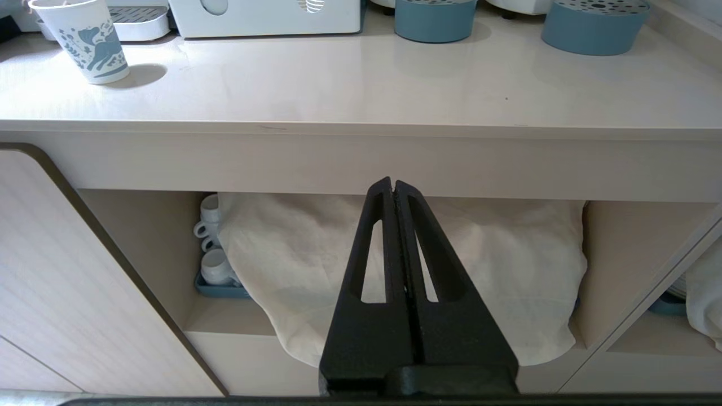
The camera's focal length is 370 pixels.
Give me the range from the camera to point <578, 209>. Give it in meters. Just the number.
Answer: 0.686
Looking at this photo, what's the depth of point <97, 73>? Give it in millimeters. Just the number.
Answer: 453
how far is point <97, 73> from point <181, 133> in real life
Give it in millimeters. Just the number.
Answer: 163
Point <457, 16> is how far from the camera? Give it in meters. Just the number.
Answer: 0.516
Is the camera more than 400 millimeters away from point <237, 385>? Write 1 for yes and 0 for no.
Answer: 1
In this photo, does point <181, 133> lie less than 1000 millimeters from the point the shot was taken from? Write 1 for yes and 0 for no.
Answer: 1
